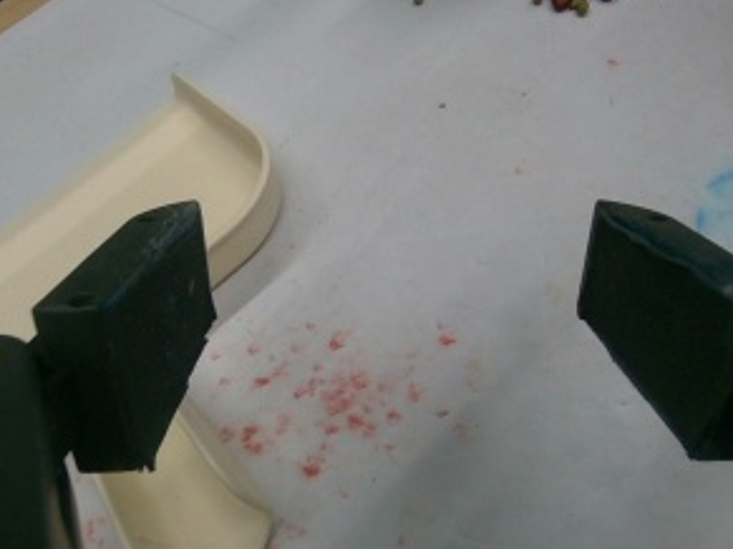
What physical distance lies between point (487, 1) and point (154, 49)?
16.5 cm

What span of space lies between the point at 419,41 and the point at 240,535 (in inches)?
7.74

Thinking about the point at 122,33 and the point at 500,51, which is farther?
the point at 122,33

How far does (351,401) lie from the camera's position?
0.500ft

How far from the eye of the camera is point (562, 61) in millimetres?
205

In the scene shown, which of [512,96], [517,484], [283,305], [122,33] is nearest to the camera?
[517,484]

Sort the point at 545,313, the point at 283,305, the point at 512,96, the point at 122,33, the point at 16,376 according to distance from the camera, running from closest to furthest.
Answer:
1. the point at 16,376
2. the point at 545,313
3. the point at 283,305
4. the point at 512,96
5. the point at 122,33

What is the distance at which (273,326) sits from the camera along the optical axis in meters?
0.172

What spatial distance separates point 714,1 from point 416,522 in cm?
21.4

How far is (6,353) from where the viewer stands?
7.2 cm

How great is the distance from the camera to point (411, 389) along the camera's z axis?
5.93 inches

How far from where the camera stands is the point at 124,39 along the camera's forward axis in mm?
288

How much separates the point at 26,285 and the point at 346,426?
13.9 cm

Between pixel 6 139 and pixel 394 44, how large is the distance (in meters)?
0.191

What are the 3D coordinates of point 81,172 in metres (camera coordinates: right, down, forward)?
(-0.121, -0.043, 0.231)

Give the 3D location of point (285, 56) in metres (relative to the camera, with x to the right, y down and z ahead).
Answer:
(-0.036, -0.099, 0.247)

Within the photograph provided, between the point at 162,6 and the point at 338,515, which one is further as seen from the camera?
the point at 162,6

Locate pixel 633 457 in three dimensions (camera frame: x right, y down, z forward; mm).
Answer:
(64, 43, 129)

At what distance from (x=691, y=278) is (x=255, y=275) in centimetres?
13.4

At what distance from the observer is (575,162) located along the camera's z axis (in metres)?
0.179

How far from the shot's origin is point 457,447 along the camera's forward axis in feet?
0.458

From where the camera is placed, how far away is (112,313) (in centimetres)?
7.4

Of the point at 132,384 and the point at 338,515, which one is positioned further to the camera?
the point at 338,515
